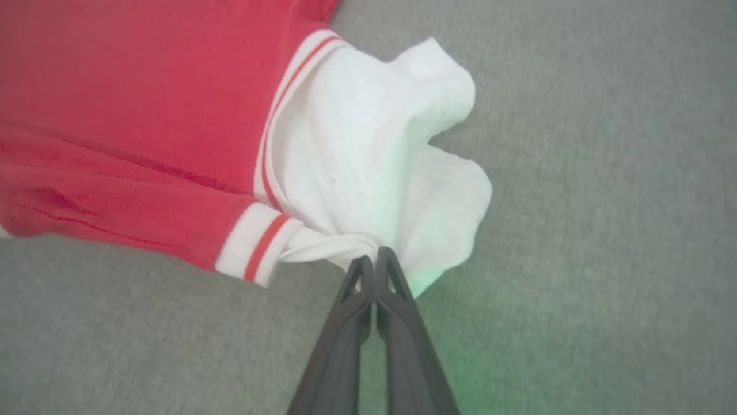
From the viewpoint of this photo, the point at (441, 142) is 6.8in away.
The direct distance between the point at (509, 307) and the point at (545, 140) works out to 4.1in.
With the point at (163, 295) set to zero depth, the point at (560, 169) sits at 1.0in.
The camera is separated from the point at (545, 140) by 6.9in.
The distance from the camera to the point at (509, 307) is 5.6in.
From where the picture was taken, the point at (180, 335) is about 5.5in away.
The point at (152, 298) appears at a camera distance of 5.7in.
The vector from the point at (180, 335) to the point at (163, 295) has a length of 0.9in.
